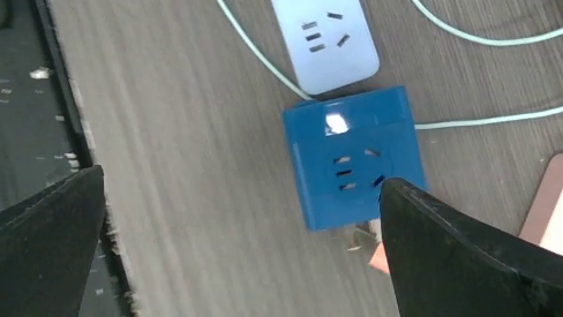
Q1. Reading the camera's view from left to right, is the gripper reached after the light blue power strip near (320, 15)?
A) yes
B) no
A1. B) no

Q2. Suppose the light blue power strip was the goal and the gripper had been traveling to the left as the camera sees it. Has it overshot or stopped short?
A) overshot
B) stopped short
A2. A) overshot

